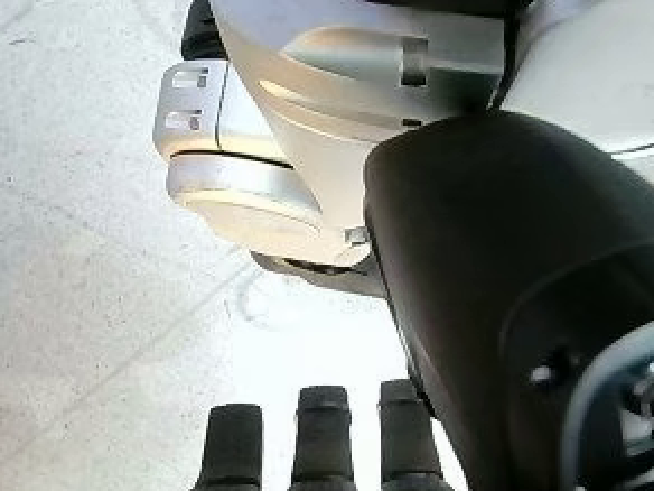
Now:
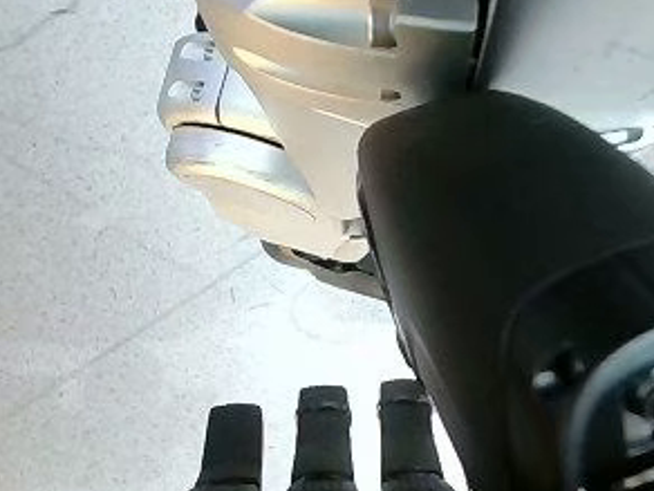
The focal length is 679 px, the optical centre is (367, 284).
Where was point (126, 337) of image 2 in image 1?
[125, 362]
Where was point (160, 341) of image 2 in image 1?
[159, 363]
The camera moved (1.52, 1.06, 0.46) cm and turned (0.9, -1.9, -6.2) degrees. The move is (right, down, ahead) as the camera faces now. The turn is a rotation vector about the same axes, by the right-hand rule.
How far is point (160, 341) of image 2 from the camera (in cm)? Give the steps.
Same point in image 1: (159, 363)
Lens distortion: small
Without the rotation = (159, 363) rotated by (-0.9, 1.9, 6.2) degrees = (175, 351)
Parallax in x = 175 - 160 = 15 px
Pixels from centre = 175 - 367 = -192 px
Depth = (focal length · move right - pixels from centre · move ahead) / parallax = (679 · 1.52 - (-192) · 0.46) / 15 = (1032.08 - (-88.32)) / 15 = 1120.4 / 15 = 74.7 cm
